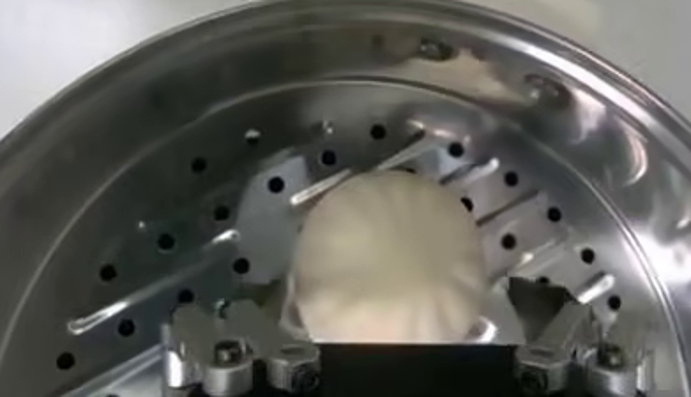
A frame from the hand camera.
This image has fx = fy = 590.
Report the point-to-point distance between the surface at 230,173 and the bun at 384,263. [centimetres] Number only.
7.3

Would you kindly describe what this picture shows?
The picture shows a pale, pleated bun resting in a round, shiny metal pan with small holes, with parts of a gripper along the bottom edge.

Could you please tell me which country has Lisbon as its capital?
Portugal

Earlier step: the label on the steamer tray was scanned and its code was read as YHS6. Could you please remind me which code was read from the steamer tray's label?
The code read from the label was YHS6.

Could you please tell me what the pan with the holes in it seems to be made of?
It seems to be made of shiny metal, likely stainless steel.

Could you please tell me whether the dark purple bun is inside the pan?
There is a bun in the pan, but it is a pale cream colour rather than dark purple.

